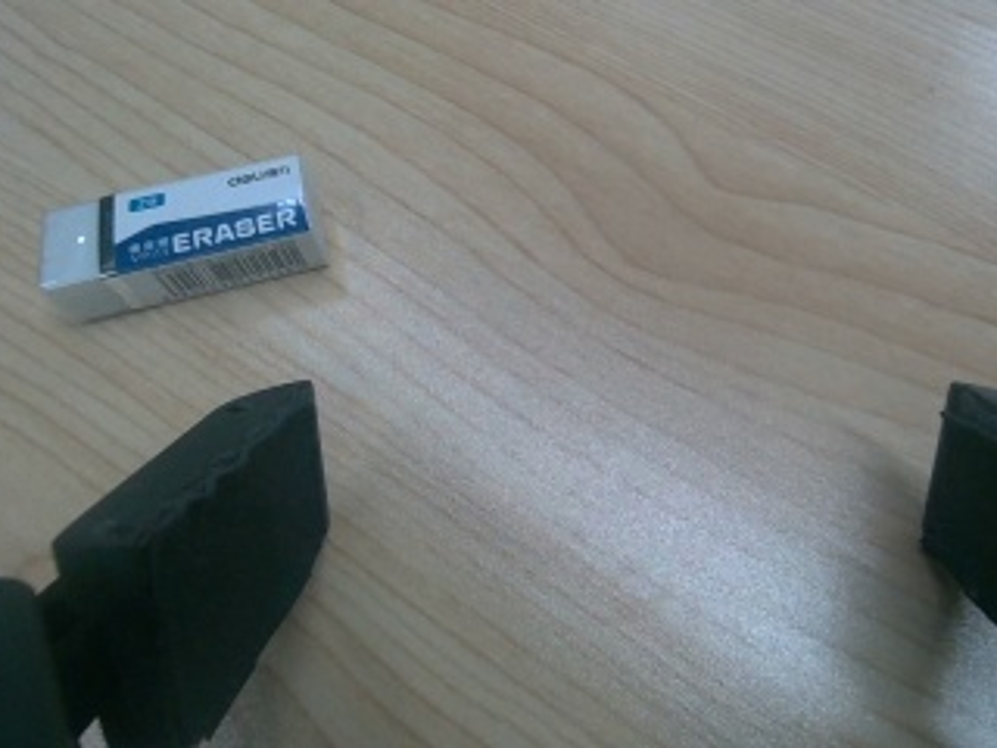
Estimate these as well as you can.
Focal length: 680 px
[request] Width of the white eraser at pixel [216, 232] please. Give it in cm.
[reply] 1.9 centimeters
[request] real length of the white eraser at pixel [216, 232]? Give it in cm.
[reply] Roughly 4.4 centimeters.
